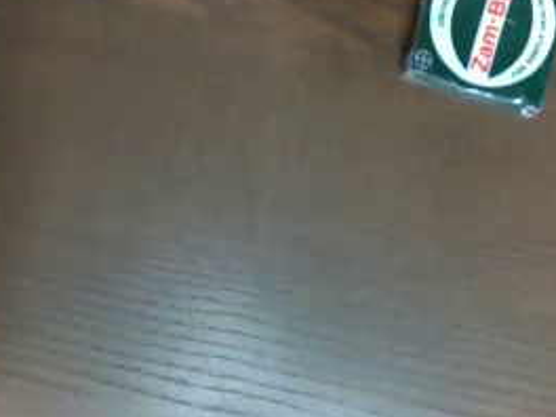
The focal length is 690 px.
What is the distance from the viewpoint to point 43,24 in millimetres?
327

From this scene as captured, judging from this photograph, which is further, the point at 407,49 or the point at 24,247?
the point at 24,247

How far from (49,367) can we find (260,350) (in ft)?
0.317

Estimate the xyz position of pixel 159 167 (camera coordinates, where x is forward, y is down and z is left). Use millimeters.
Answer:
(328, -18, 52)

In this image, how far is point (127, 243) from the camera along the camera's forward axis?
1.088ft

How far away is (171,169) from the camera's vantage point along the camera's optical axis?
12.89 inches

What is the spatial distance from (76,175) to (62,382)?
0.096 meters

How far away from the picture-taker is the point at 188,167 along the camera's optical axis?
0.327 m

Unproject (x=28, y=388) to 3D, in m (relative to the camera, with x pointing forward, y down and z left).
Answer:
(0.341, 0.084, 0.114)

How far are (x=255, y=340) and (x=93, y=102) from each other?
13.0 cm

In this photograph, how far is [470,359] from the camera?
12.73 inches

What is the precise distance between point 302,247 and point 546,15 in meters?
0.151

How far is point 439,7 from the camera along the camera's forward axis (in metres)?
0.289

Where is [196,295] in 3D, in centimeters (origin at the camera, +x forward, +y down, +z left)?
(33.1, 4.1, 3.6)

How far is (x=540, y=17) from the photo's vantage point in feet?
0.933

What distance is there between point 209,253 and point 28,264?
0.264ft

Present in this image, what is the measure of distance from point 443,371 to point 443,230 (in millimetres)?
70

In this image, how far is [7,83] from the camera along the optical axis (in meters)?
0.330

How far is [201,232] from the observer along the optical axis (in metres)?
0.329
